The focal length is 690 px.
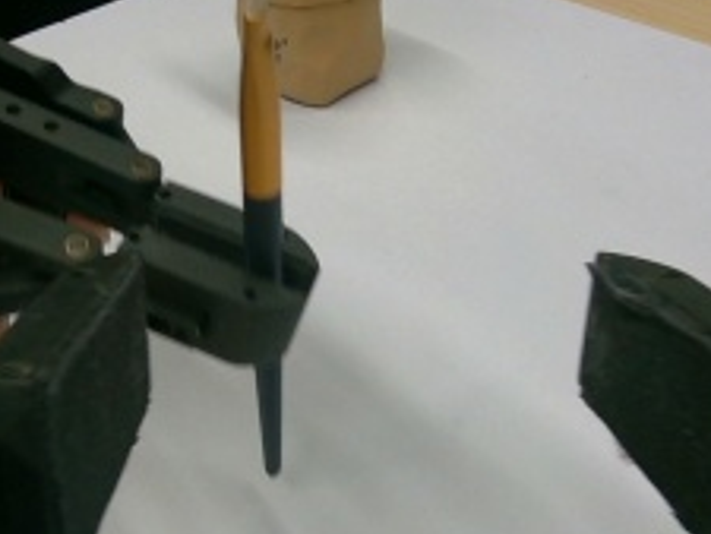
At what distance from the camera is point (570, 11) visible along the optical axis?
16.83 inches

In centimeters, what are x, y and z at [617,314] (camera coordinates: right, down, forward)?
(3.3, 0.6, 9.0)

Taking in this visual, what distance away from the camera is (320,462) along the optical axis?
22.2 cm

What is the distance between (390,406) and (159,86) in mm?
259

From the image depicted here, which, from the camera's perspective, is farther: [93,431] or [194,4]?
[194,4]

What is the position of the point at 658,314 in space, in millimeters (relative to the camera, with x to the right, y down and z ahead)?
(36, 6, 83)

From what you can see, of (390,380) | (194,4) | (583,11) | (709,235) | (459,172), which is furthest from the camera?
(194,4)

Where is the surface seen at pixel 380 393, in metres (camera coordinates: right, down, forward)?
(0.008, 0.044, 0.239)

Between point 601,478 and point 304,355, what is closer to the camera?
point 601,478

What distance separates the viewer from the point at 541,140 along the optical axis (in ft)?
1.102

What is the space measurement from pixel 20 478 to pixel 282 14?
12.06 inches

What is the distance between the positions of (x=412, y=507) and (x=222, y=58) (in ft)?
1.007

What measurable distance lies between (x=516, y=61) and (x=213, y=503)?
0.292m

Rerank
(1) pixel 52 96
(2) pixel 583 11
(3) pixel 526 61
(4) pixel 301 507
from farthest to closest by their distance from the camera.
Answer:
(2) pixel 583 11 > (3) pixel 526 61 > (4) pixel 301 507 > (1) pixel 52 96

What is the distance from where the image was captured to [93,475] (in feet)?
0.243

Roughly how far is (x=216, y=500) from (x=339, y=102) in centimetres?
23.1

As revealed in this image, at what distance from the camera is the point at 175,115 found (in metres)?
0.377

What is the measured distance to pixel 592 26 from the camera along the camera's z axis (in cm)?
41.3

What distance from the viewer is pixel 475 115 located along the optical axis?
1.168 ft

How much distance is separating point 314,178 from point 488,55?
14.3cm

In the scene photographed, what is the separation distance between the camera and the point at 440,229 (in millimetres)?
296

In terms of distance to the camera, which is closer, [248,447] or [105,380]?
[105,380]

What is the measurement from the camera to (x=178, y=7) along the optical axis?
0.475 meters
